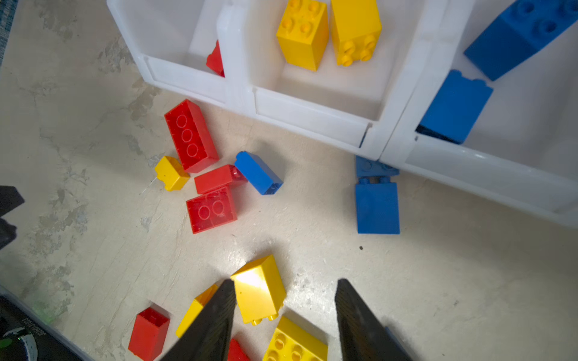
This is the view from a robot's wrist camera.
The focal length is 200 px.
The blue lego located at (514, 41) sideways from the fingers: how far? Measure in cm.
Roughly 14.9 centimeters right.
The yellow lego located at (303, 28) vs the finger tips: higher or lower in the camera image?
In the camera image, the yellow lego located at (303, 28) appears higher than the finger tips.
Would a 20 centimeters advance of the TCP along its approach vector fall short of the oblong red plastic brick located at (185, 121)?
no
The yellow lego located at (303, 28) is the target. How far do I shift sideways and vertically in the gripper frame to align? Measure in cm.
The alignment correction needed for the yellow lego located at (303, 28) in the gripper's own frame is 1.6 centimeters right and 11.4 centimeters up.
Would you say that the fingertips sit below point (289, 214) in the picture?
Yes.
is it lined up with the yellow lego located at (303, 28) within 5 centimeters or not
no
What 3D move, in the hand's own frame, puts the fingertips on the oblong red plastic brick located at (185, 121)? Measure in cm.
It's 10.5 centimeters left, 4.0 centimeters up and 15.9 centimeters forward.
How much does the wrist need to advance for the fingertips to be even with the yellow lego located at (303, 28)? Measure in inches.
That'd be 5.0 inches.
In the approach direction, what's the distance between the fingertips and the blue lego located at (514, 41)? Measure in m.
That'd be 0.090 meters.
